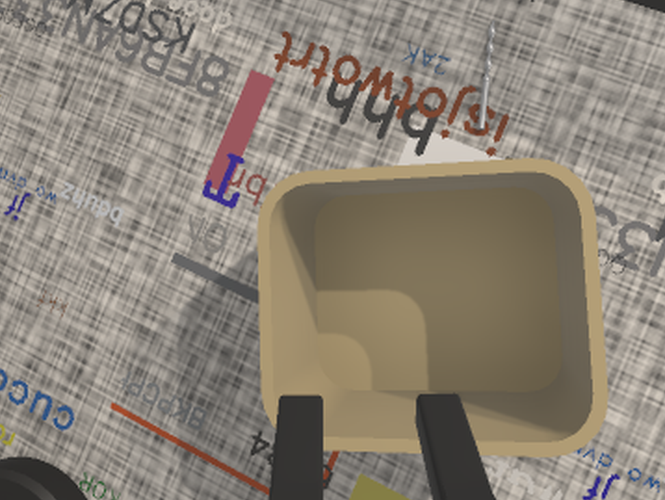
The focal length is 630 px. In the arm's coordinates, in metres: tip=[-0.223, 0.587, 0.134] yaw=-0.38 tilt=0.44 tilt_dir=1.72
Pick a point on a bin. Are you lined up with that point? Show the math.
Bin: at (435, 303)
Spot straight below the gripper: (424, 313)
Error right in the picture ≈ 0.006 m
Error up in the picture ≈ 0.004 m
Picture right, in the arm's axes = (cos(yaw), sin(yaw)) = (cos(-0.38), sin(-0.38)) = (0.929, -0.371)
Picture up, in the arm's axes = (-sin(yaw), cos(yaw)) = (0.371, 0.929)
Move = error right · picture right + error up · picture up = 0.006 · (0.929, -0.371) + 0.004 · (0.371, 0.929) = (0.007, 0.001) m
Goal = tip + move = (-0.223, 0.587) + (0.007, 0.001) = (-0.216, 0.588) m
Distance to move = √(0.007² + 0.001²) = 0.007 m
Lined up (within 0.02 m)? 0.007 < 0.02, so yes
